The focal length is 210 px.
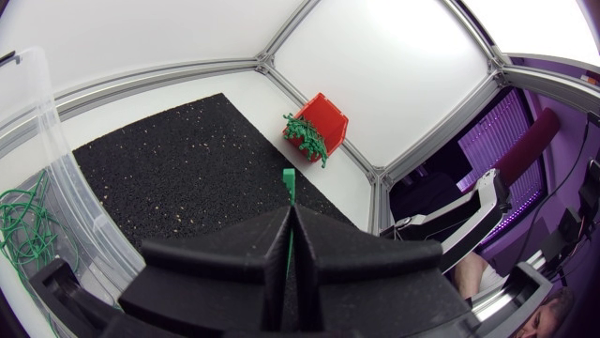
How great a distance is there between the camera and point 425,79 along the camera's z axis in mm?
663

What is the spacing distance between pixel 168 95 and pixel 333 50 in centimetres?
61.4

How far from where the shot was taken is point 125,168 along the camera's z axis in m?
0.25

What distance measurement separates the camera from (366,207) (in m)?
0.69

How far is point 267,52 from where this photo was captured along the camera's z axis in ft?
2.64

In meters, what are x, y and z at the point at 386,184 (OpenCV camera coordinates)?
(0.402, 0.133, 0.826)

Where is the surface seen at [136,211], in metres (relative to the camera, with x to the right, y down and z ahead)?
(-0.216, 0.082, 0.232)

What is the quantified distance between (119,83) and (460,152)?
2.26 metres

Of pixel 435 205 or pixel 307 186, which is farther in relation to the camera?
pixel 435 205

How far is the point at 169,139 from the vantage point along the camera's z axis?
13.58 inches

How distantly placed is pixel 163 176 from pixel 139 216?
0.08m

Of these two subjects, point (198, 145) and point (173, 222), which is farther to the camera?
point (198, 145)

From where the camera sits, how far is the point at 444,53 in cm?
58.7

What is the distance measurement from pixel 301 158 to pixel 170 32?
48.6 cm

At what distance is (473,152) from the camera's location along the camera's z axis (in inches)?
80.68

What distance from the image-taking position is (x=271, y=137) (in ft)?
1.93

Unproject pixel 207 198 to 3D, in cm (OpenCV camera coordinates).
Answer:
(-13.9, 7.6, 32.9)

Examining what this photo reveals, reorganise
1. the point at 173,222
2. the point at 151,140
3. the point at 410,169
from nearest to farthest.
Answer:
the point at 173,222
the point at 151,140
the point at 410,169

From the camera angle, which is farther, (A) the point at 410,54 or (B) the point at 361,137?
(B) the point at 361,137

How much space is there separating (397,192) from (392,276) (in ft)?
3.77

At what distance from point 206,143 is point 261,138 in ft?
0.52

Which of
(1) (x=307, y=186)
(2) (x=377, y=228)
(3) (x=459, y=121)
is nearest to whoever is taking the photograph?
(1) (x=307, y=186)

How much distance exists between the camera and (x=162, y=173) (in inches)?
11.76
